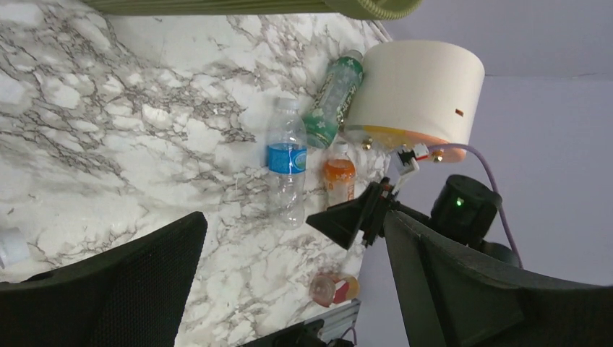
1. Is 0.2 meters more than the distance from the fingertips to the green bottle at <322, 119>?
no
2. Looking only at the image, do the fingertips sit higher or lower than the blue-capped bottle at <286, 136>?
lower
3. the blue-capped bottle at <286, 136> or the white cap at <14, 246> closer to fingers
the white cap
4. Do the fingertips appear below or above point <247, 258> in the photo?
above
